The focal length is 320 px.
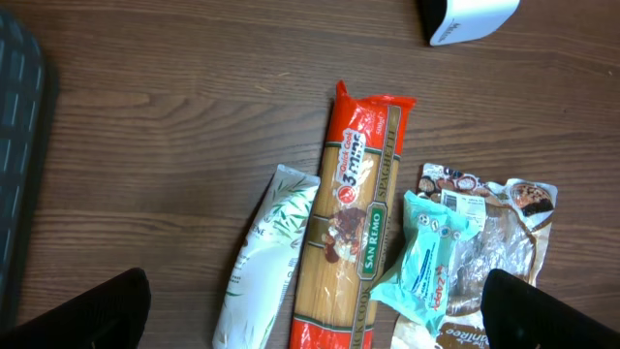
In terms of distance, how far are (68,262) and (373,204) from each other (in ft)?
1.01

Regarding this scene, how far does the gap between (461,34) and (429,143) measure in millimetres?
131

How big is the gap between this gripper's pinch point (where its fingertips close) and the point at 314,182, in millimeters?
199

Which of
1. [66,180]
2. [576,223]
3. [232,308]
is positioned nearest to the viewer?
[232,308]

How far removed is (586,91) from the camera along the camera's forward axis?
0.41m

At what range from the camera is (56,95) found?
313 mm

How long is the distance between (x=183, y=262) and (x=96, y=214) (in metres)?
0.10

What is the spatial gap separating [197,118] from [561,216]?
45.6cm

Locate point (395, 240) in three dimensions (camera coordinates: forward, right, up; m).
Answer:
(0.359, 0.096, -0.075)

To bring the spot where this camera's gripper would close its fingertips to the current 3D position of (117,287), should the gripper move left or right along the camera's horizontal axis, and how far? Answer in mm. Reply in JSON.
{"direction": "left", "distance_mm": 49}

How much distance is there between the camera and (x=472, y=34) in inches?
14.48

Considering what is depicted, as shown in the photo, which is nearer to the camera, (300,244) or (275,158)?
(300,244)

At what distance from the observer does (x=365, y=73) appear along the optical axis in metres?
0.36

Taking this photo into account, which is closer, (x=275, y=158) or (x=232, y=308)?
(x=232, y=308)

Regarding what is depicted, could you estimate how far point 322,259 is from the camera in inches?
12.39

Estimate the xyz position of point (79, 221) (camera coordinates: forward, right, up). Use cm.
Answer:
(31.1, -23.1, -4.6)

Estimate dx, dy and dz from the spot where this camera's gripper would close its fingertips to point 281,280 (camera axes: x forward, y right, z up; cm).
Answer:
(20.7, -2.8, -6.7)

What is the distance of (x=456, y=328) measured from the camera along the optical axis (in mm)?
337

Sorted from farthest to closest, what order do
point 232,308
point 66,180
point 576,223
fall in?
point 576,223 → point 66,180 → point 232,308

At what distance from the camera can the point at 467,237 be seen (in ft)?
1.10

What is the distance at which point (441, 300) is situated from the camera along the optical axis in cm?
30.9

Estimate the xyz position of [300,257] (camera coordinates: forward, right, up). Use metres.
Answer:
(0.339, -0.011, -0.088)

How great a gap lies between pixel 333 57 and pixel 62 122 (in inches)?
11.48

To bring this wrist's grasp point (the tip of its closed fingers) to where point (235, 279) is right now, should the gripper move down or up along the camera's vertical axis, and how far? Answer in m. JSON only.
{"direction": "down", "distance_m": 0.062}

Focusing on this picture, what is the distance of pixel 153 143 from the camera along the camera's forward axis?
325mm

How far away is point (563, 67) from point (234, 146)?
1.414 ft
